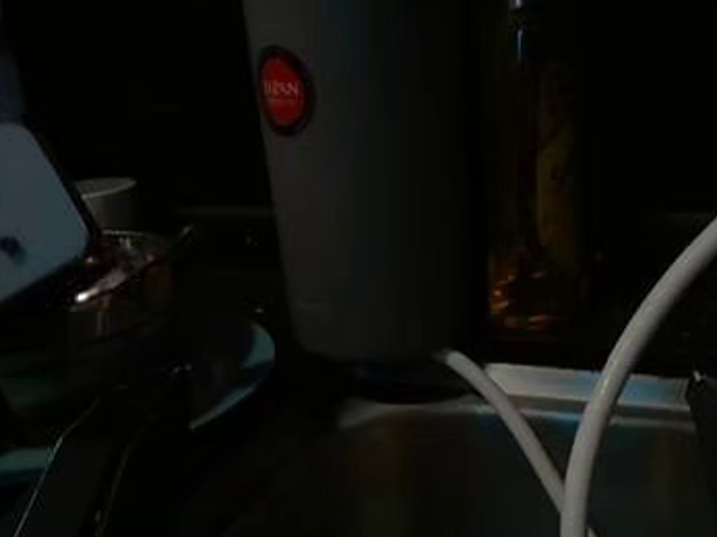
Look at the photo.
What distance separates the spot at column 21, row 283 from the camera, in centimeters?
25.3 cm
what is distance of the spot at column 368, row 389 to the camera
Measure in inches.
19.3 in
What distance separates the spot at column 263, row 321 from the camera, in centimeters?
53.9 cm
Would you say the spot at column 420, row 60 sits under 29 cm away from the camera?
No
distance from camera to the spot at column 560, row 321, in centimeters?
49.4 cm
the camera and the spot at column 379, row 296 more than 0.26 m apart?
Yes
